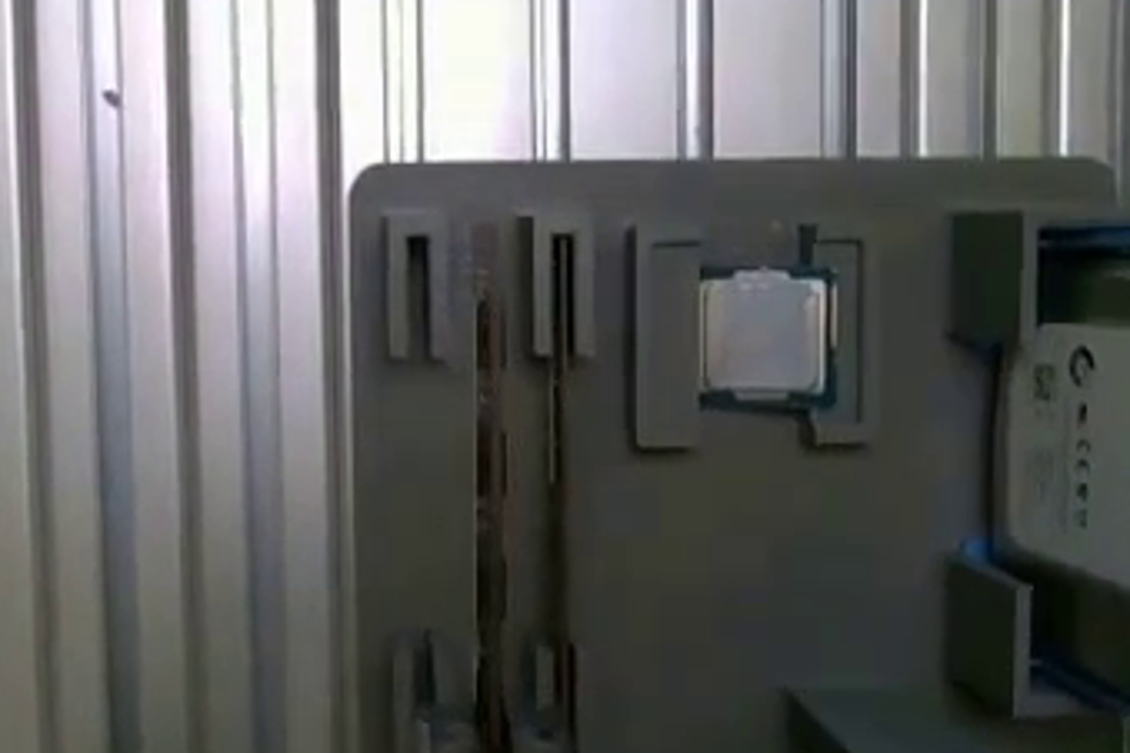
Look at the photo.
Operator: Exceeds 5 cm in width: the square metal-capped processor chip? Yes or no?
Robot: No
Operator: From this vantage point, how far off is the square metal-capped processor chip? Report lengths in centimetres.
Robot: Depth: 33.8 cm.
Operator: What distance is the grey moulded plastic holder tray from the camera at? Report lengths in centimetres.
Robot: It's 35.1 cm away.
